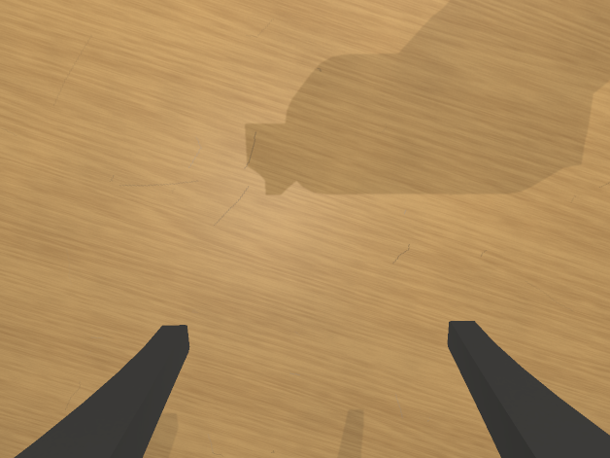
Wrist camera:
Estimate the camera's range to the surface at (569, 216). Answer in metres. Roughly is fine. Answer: 0.23
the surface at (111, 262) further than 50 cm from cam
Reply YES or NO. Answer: NO
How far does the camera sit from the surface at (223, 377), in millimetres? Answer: 271
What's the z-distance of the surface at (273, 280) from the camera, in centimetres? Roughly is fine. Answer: 25
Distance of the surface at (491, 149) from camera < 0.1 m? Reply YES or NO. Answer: NO
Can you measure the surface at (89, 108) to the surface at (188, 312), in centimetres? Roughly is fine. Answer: 12
